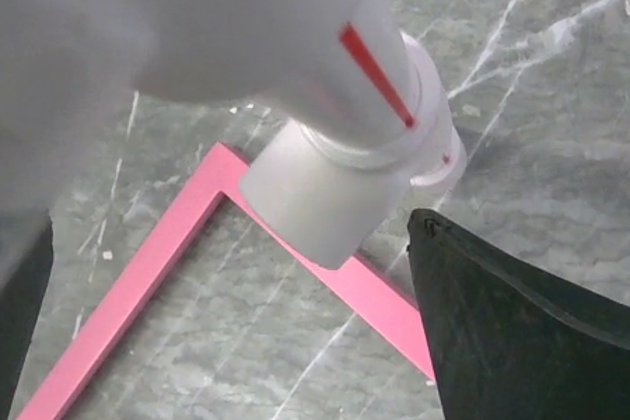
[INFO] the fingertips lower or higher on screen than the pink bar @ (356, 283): Higher
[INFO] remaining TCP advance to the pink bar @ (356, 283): 5.7cm
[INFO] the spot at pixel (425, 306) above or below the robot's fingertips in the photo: Below
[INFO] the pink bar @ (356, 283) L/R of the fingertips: Right
